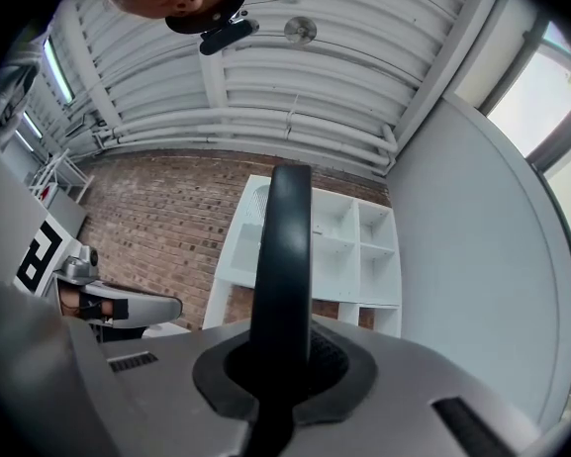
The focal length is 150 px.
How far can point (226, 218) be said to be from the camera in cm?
114.8

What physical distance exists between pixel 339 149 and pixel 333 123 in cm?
25.1

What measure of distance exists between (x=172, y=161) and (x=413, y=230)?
253.1 cm

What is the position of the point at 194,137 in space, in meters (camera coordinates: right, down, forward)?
(-0.982, -0.977, 1.347)

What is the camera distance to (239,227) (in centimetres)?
76.8

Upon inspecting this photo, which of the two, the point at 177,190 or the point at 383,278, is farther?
the point at 177,190

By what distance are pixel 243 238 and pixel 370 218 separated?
2.982 ft

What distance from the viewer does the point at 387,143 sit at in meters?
1.072

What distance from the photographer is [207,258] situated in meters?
1.001

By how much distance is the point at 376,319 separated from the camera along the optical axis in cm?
80.2

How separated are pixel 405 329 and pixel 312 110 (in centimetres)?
218.0

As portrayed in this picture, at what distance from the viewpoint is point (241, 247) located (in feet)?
2.392

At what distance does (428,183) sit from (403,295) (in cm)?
96.1

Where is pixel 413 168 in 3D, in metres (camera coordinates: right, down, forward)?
(1.202, -0.585, 1.097)

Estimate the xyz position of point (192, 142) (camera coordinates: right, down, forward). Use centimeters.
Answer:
(-108.1, -99.6, 146.2)

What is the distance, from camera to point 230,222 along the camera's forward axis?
1136 mm

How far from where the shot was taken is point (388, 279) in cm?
78.2

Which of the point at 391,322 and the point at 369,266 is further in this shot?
the point at 369,266

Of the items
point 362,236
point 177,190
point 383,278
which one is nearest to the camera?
point 383,278

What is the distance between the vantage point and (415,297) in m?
0.852

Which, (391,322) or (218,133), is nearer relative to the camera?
(391,322)

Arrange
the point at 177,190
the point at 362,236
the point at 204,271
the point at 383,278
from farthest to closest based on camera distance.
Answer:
the point at 177,190, the point at 362,236, the point at 204,271, the point at 383,278

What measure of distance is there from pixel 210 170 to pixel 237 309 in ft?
4.204
